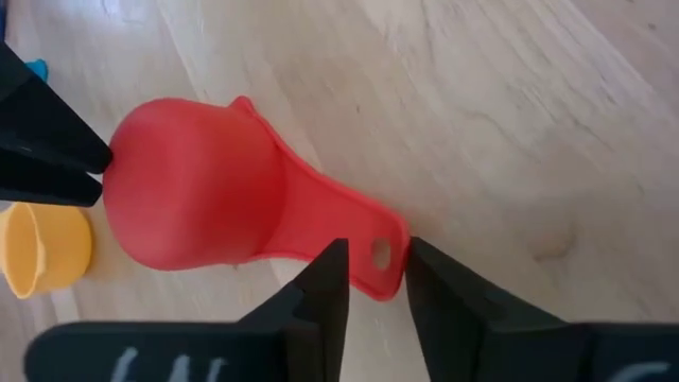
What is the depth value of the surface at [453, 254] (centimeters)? The camera is 11.5 cm from the surface at [453, 254].
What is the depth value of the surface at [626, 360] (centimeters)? The camera is 3.5 cm from the surface at [626, 360].
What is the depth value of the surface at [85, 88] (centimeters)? The camera is 27.4 cm from the surface at [85, 88].
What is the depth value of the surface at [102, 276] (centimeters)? The camera is 25.7 cm from the surface at [102, 276].
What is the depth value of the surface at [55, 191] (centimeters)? The camera is 14.4 cm from the surface at [55, 191].
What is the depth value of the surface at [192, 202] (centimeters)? The camera is 12.0 cm from the surface at [192, 202].
